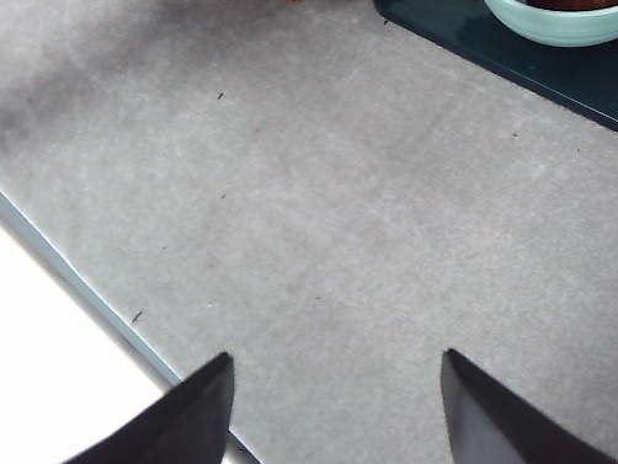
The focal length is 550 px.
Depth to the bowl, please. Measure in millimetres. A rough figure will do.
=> Around 261 mm.
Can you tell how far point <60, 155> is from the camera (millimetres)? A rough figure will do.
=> Around 415 mm.
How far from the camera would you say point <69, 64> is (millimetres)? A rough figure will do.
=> Around 446 mm.
